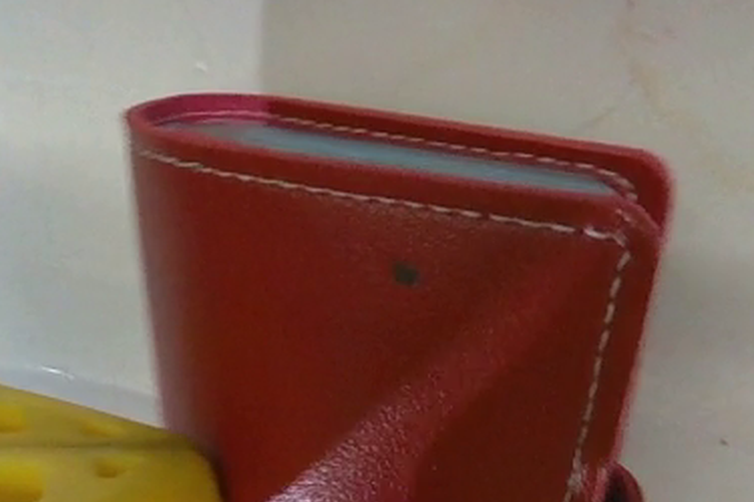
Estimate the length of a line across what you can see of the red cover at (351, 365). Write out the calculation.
Real size ≈ 5.9 cm
Opposite edges: (156, 338), (624, 405)
Apparent size = √((624 - 156)² + (405 - 338)²) = 473 px
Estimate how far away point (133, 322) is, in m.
0.147
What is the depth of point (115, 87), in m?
0.128
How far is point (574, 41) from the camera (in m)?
0.103
